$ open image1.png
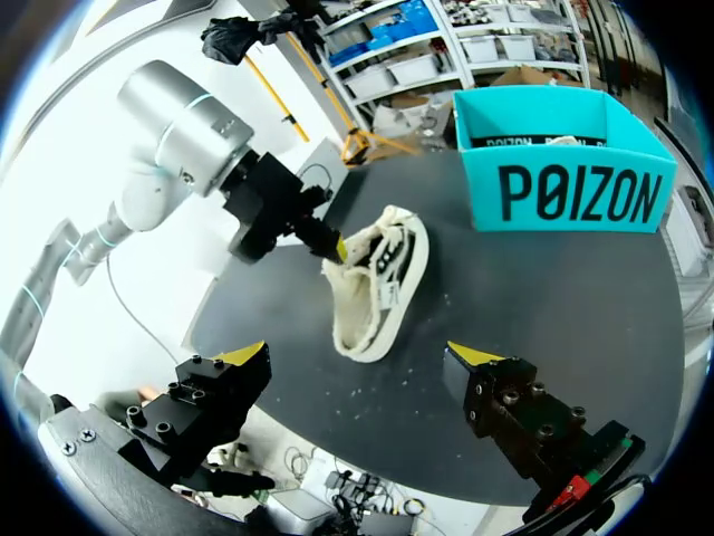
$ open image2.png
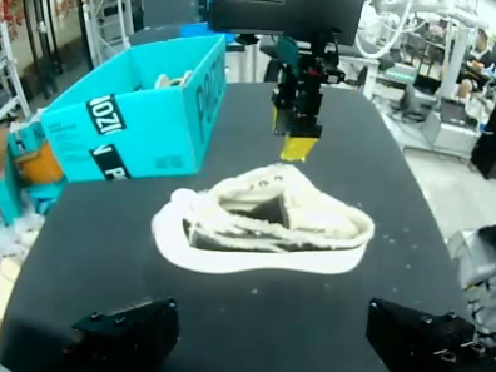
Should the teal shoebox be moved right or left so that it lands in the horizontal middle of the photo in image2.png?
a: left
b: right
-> b
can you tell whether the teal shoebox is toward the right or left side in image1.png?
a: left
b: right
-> b
